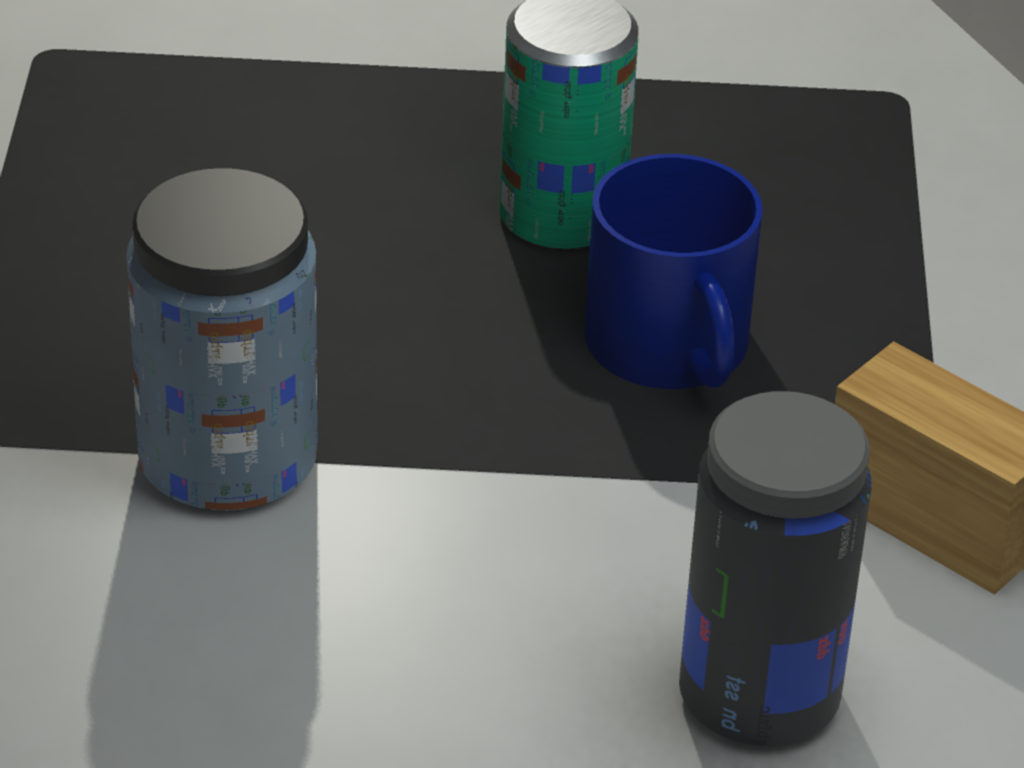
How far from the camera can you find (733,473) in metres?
1.29

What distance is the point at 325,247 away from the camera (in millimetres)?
1638

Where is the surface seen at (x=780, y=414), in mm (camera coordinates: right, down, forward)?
(111, 13, 1321)

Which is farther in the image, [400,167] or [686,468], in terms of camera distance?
[400,167]

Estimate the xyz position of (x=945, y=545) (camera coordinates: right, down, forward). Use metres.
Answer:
(0.199, 0.074, 1.465)

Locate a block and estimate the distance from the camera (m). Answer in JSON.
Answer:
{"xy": [942, 464], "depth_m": 1.440}

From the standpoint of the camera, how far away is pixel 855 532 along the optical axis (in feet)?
4.31

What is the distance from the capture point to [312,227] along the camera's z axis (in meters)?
1.65

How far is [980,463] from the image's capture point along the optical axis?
1.43 meters

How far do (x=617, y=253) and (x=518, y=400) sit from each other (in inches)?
3.52

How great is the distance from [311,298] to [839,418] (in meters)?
0.26

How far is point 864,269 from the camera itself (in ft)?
5.38

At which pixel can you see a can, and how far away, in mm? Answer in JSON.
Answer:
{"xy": [564, 115], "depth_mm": 1582}

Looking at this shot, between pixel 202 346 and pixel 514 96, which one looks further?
pixel 514 96

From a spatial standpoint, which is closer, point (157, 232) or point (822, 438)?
point (822, 438)

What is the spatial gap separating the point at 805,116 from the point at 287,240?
16.89 inches

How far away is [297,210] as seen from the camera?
56.12 inches

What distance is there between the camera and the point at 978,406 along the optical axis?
1.46 metres

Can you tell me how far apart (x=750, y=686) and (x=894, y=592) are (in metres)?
0.13
